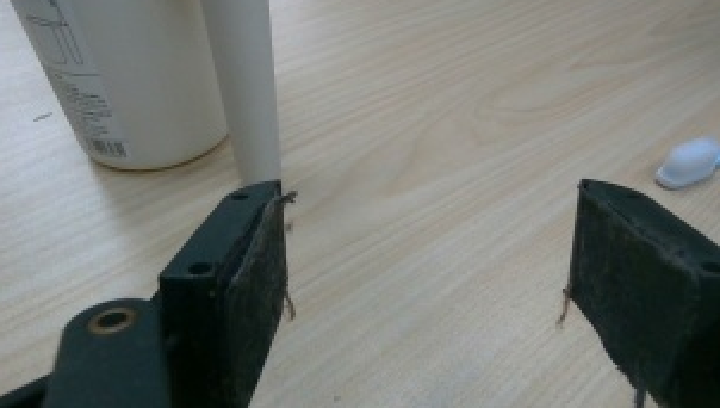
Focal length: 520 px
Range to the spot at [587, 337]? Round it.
Close to 16cm.
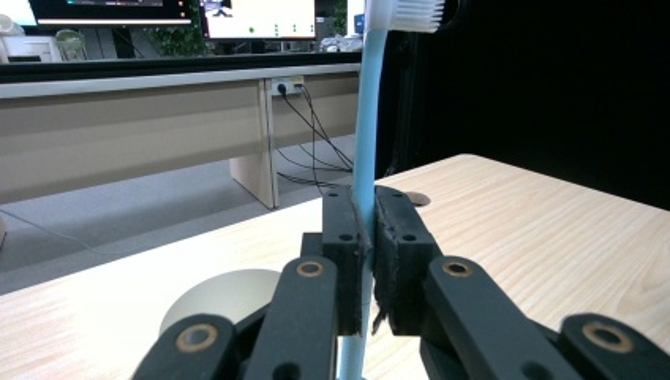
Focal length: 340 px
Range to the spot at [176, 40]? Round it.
Close to 352cm.
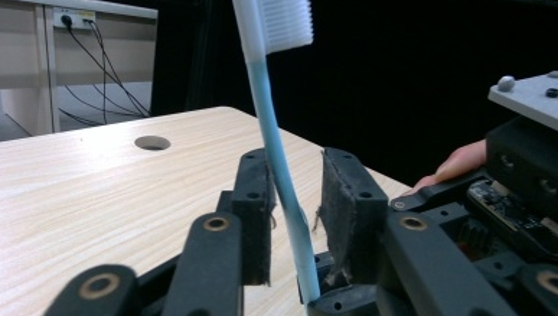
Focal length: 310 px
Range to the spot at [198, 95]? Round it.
Close to 143cm.
